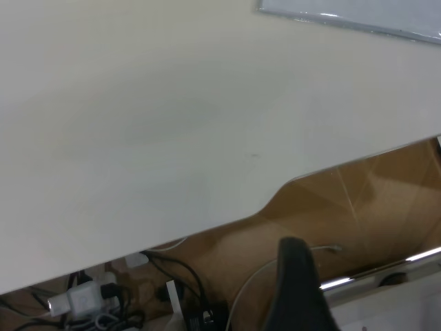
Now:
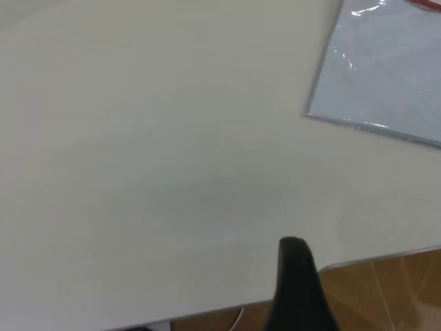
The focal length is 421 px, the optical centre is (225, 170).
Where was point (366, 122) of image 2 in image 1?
[324, 14]
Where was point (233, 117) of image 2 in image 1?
[175, 20]
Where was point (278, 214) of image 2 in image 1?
[236, 131]
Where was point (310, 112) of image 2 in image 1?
[262, 7]
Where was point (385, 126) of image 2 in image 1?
[346, 18]
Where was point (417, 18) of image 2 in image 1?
out of view
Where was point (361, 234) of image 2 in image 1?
[322, 143]
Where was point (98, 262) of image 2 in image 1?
[46, 203]
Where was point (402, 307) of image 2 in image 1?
[358, 184]
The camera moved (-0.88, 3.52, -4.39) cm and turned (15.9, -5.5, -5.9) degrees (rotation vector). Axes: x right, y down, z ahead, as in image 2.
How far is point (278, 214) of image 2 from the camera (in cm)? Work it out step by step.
Same point in image 1: (236, 131)
Lens distortion: small
Without the rotation = (236, 131) rotated by (-15.9, 5.5, 5.9) degrees = (275, 252)
Shift in y = 252 - 214 = 38 px
Pixels from centre = 252 - 170 = 82 px
Depth = (focal length × move down - pixels from centre × move ahead) / shift = (421 × 3.52 - 82 × (-4.39)) / 38 = (1481.92 - (-359.98)) / 38 = 1841.9 / 38 = 48.5 cm
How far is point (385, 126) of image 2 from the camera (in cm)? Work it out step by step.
Same point in image 1: (346, 18)
Lens distortion: small
Without the rotation = (346, 18) rotated by (-15.9, 5.5, 5.9) degrees = (392, 153)
Shift in y = 153 - 126 = 27 px
Pixels from centre = 153 - 170 = -17 px
Depth = (focal length × move down - pixels from centre × move ahead) / shift = (421 × 3.52 - (-17) × (-4.39)) / 27 = (1481.92 - 74.63) / 27 = 1407.29 / 27 = 52.1 cm
